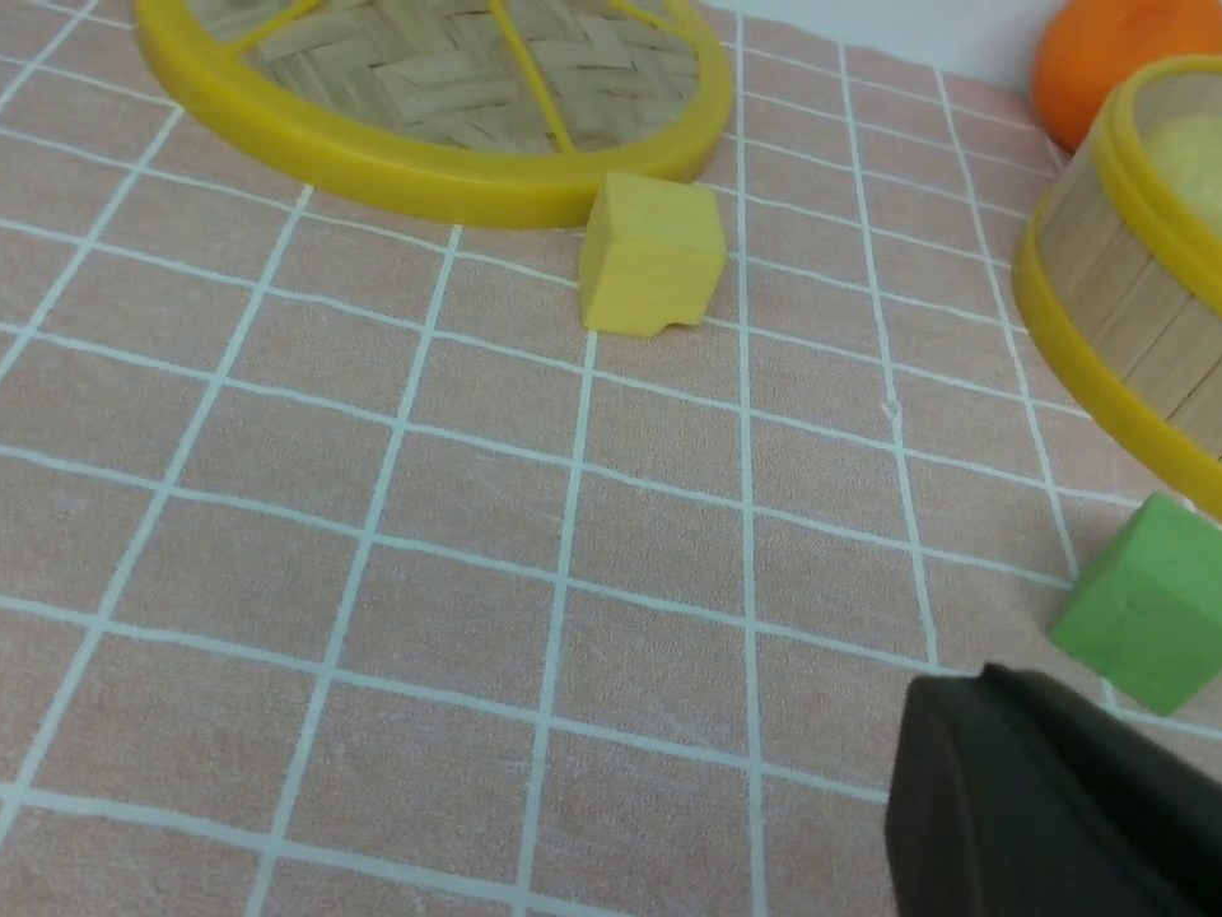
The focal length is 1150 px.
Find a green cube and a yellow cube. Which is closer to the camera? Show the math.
Green cube: at (1156, 625), depth ≈ 28.4 cm
Yellow cube: at (653, 256), depth ≈ 32.9 cm
Compare the depths: 28.4 < 32.9
Closer to the camera: green cube
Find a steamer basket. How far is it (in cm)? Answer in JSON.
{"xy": [1190, 352], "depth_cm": 34.5}
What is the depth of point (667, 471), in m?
0.313
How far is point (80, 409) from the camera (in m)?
0.276
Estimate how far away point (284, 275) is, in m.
0.328
